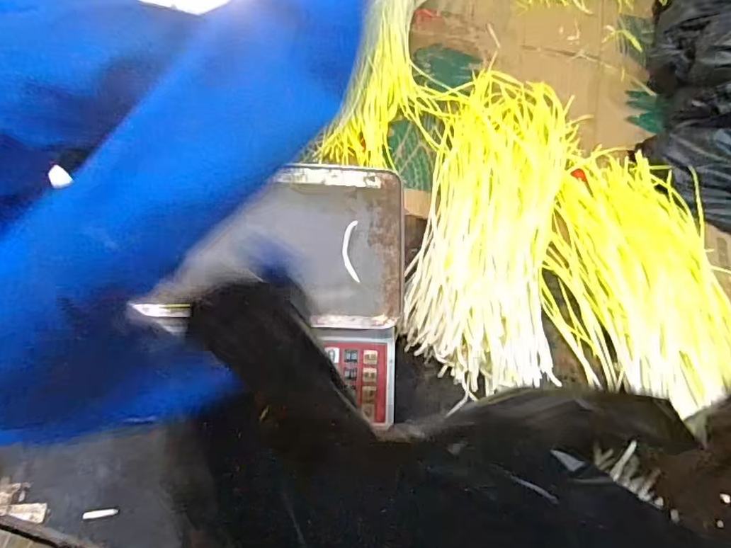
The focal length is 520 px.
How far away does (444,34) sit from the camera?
3.415ft

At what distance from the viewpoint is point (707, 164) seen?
782mm

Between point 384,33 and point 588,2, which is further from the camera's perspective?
point 588,2

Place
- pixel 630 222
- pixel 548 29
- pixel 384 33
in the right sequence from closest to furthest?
pixel 630 222
pixel 384 33
pixel 548 29

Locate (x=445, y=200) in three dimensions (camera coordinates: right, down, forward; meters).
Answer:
(0.116, -0.107, 0.749)

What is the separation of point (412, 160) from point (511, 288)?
0.958 feet

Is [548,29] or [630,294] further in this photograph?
[548,29]

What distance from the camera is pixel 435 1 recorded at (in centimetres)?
109.9

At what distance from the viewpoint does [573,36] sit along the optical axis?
104.7 cm

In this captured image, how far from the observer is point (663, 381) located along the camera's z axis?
23.43 inches

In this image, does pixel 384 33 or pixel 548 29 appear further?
pixel 548 29

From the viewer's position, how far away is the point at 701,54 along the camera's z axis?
81.4 cm

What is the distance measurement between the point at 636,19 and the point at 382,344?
975 millimetres

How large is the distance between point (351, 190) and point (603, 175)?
16.80 inches

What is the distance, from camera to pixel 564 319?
26.96 inches

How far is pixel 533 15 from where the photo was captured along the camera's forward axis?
3.534 feet

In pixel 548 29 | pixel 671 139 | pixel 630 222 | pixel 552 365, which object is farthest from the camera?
pixel 548 29

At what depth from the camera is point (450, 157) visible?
807mm

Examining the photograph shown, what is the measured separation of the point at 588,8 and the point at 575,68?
0.673 ft

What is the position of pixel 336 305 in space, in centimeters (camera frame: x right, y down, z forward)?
(-3.2, 3.4, 56.1)

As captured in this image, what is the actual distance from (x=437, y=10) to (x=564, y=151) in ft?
1.584

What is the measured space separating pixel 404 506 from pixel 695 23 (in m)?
0.948

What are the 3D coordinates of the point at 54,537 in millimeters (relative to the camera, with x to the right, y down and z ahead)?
(-313, 265, 519)
